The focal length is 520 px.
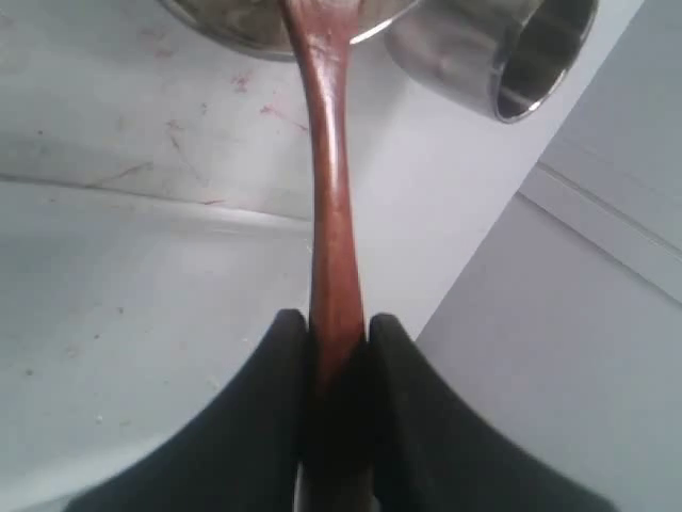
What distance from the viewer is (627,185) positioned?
848 mm

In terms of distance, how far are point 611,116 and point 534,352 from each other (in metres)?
0.422

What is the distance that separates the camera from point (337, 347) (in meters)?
0.102

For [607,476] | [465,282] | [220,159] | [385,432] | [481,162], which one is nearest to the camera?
[385,432]

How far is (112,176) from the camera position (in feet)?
0.668

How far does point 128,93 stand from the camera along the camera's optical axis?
19.0 cm

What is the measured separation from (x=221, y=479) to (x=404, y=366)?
37mm

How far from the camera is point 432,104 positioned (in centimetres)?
33.8

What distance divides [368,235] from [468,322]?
2.348ft

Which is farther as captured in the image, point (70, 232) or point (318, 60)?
point (70, 232)

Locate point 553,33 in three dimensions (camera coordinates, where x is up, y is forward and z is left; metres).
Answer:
(0.095, 0.253, -0.102)

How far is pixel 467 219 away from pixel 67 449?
0.365 meters

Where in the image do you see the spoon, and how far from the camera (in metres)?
(329,203), 0.106 metres

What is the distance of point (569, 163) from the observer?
90.3 cm

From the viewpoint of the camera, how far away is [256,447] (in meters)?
0.068

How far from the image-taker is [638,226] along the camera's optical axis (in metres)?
0.838

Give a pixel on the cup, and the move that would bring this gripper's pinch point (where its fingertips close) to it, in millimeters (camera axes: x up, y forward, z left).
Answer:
[512, 48], offset (103, 85, -67)

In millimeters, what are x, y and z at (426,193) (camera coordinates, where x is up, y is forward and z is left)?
(30, 405, -67)

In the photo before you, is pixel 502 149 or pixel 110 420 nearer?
pixel 110 420
